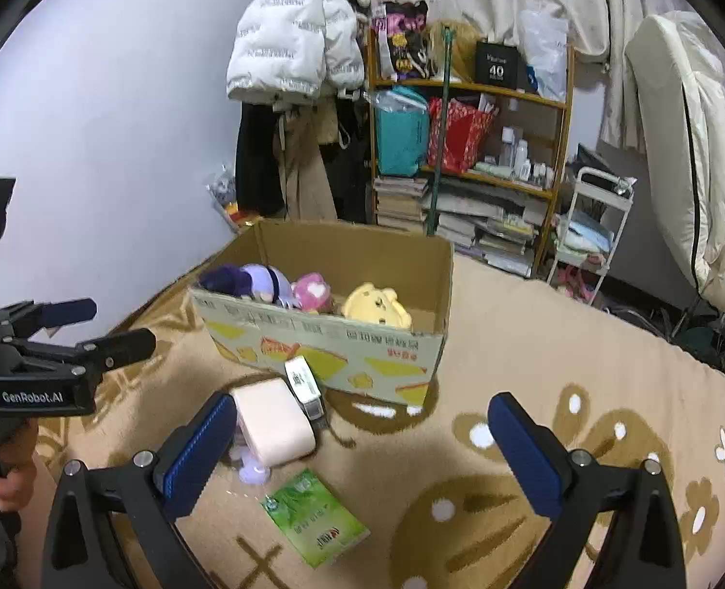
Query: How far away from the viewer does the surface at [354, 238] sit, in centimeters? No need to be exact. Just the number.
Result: 34
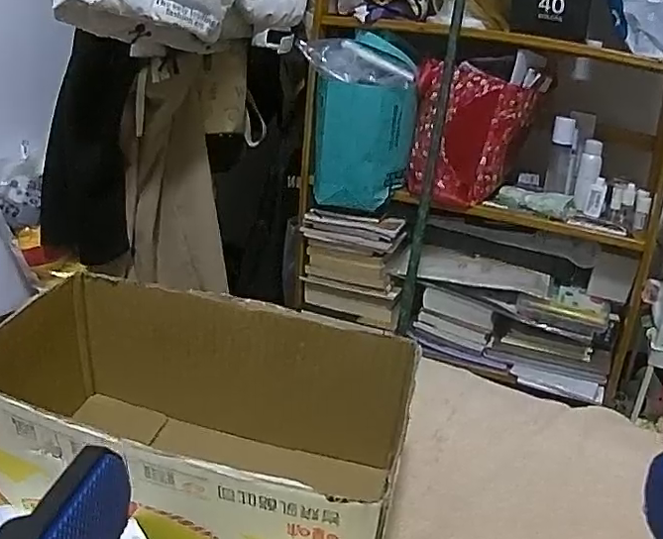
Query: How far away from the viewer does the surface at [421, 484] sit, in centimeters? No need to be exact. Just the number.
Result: 42
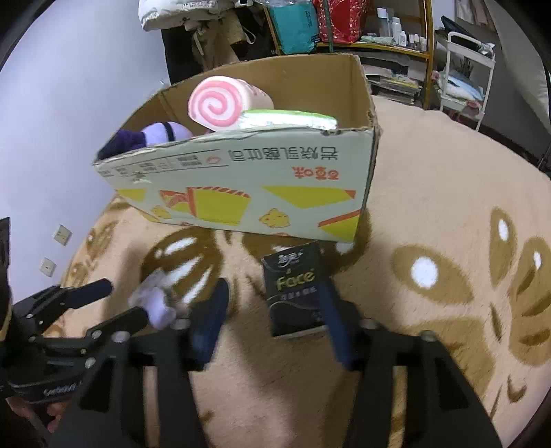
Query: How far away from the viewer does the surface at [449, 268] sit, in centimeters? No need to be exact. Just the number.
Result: 13
